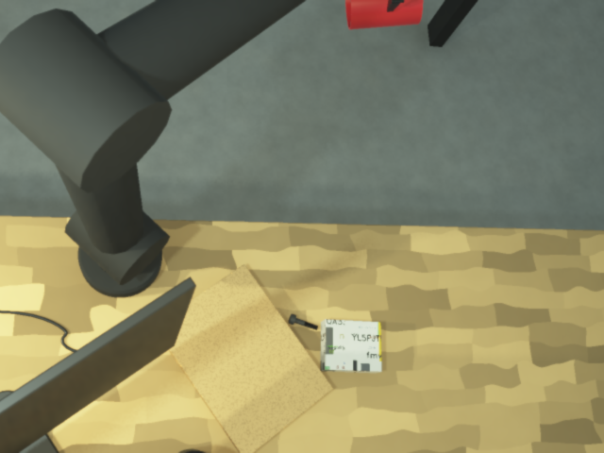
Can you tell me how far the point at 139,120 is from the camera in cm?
44.1

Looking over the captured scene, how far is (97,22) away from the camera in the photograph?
1.984 metres

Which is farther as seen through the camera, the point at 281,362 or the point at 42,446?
the point at 281,362

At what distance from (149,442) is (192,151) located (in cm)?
117.3

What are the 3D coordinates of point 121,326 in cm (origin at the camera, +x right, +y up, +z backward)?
(-12.4, -6.8, -45.1)

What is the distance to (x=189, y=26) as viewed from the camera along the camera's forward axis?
496mm

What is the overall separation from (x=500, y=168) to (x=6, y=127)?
151.6 centimetres

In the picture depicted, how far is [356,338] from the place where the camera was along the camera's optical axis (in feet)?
3.150

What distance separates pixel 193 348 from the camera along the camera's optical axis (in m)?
0.912

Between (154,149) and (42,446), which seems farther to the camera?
(154,149)

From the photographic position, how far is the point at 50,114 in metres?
0.424

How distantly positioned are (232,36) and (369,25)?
546 millimetres

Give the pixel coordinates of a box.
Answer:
(246, 361)

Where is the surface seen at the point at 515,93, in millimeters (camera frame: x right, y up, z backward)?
(736, 456, -2261)

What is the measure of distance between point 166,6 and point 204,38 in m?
0.036

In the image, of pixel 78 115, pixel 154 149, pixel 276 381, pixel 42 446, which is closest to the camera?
pixel 78 115

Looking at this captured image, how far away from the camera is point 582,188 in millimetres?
2209

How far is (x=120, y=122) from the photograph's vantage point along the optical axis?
423mm
